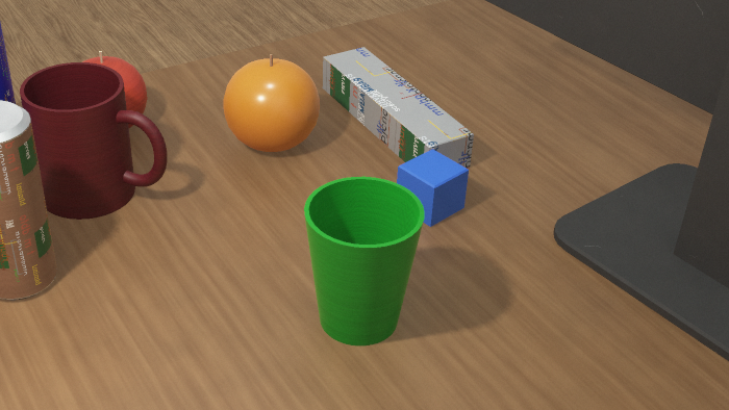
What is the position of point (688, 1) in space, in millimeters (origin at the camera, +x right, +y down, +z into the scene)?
(223, -140, 702)

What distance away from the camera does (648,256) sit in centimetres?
75.3

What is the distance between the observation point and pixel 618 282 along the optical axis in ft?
2.41

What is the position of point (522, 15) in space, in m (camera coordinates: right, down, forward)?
(0.129, -0.156, 0.832)

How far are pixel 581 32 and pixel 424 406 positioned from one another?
329 millimetres

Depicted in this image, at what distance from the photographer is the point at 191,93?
37.03 inches

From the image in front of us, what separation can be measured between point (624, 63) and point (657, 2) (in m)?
0.06

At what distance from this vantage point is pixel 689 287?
2.382ft

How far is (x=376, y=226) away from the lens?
0.69 meters

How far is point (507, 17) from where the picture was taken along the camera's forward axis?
43.35 inches

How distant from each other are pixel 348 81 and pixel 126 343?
0.34 m

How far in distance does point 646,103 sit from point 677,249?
0.25 metres

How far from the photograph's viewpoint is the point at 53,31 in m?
2.39

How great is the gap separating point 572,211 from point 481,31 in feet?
1.10

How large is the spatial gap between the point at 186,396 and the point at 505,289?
0.795ft

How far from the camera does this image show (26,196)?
65.5cm

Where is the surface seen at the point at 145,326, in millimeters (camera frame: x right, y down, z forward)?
(-149, 82, 683)

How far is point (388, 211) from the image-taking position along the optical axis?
0.68 meters
